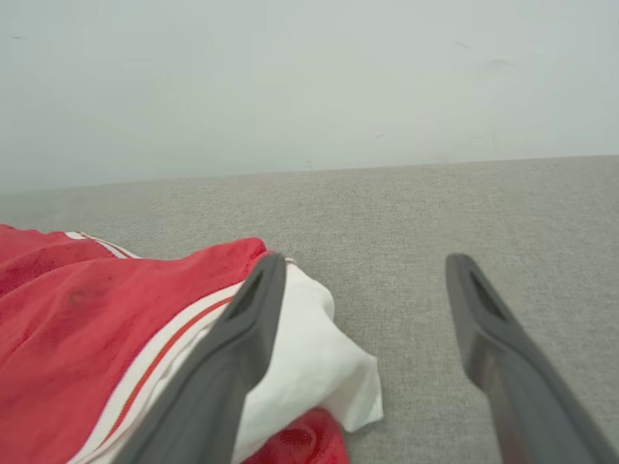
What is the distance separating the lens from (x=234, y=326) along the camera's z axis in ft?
0.285

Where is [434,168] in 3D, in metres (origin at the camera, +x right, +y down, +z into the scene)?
(0.133, -0.068, 0.418)

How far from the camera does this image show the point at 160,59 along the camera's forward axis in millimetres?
581

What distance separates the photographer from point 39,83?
0.628 metres

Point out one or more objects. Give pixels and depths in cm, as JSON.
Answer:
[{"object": "garment", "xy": [40, 320], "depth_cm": 21.9}, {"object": "pale wall", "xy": [248, 55], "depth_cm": 55.8}]

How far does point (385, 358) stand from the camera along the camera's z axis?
0.687 ft

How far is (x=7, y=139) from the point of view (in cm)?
68.4

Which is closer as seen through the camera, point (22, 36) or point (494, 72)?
point (494, 72)

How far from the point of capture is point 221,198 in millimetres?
405

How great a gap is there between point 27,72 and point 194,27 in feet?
0.867

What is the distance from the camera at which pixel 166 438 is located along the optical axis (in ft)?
0.213

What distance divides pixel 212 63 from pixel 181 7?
0.073 m

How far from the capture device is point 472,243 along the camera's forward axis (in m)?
0.280

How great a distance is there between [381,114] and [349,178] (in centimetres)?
19.4

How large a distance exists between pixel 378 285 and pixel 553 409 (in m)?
0.195

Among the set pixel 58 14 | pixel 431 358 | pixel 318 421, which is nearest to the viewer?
pixel 318 421

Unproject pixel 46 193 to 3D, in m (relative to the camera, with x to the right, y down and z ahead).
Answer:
(-0.302, -0.044, 0.505)

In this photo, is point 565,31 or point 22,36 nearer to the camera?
point 565,31
